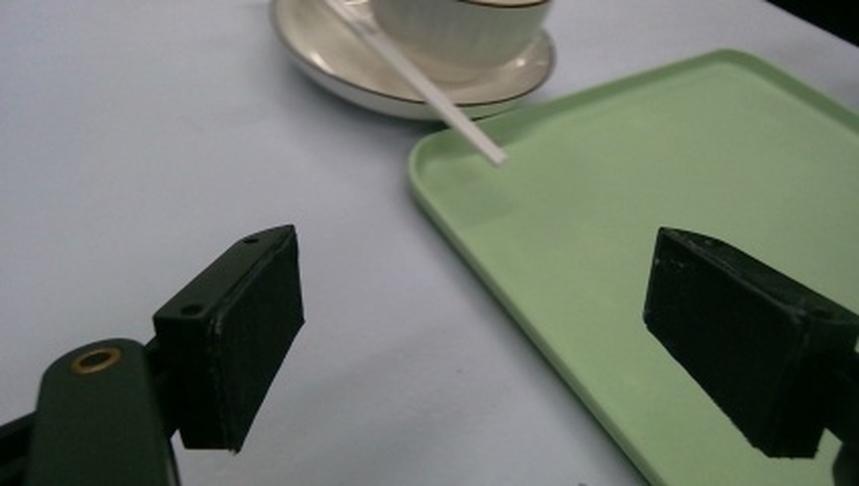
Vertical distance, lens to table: 16.4cm
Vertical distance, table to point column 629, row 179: 0.0cm
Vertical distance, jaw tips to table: 7.8cm
